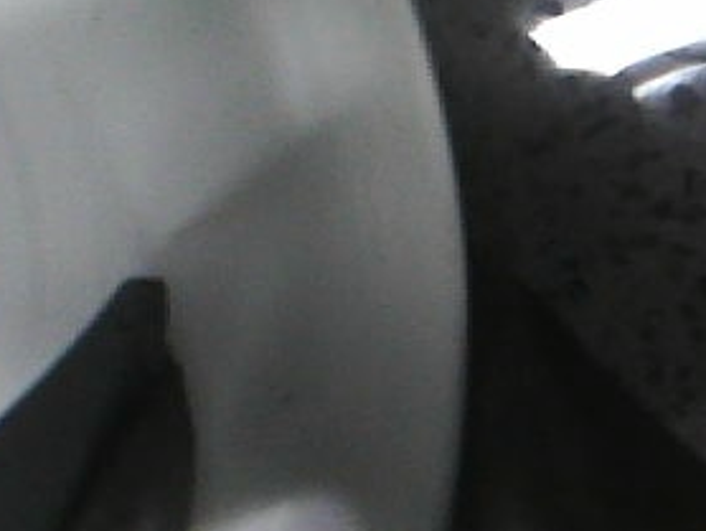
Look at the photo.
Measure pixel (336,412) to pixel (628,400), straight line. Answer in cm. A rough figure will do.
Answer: 3 cm.
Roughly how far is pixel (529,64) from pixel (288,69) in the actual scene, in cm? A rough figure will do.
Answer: 2 cm.
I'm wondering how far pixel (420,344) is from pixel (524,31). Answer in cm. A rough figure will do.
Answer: 3 cm.
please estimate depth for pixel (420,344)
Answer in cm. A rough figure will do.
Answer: 12 cm.
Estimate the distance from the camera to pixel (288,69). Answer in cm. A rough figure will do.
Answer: 11 cm.
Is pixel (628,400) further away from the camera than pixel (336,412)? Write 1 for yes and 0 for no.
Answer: 0
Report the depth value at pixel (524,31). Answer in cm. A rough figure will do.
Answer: 11 cm.
